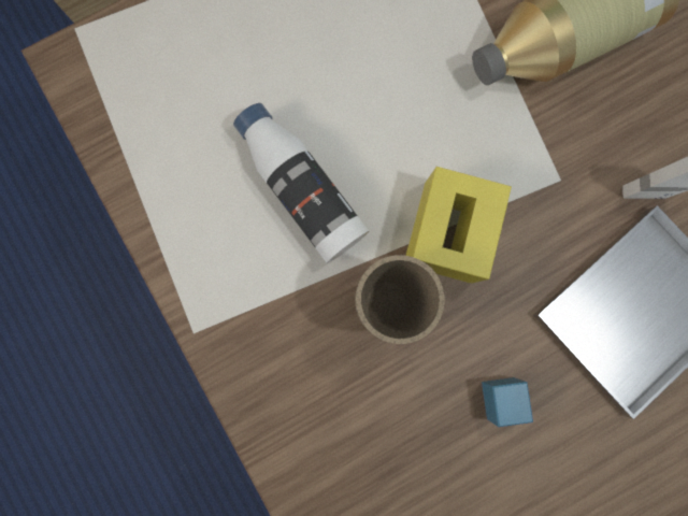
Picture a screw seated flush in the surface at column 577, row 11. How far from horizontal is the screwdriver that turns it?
86°.

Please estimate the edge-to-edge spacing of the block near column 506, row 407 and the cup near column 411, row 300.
7.5cm.

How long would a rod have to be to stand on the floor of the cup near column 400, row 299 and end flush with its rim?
8.6cm.

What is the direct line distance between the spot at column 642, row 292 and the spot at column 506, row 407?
15.8cm.

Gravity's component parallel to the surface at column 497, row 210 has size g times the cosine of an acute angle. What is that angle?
90°.

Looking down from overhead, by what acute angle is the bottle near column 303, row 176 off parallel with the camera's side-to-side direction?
53°.

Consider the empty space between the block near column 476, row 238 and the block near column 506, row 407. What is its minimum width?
8.1cm.

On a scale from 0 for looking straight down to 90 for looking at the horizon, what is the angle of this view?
6°.

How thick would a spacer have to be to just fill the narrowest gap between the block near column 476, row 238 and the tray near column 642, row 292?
5.8cm.

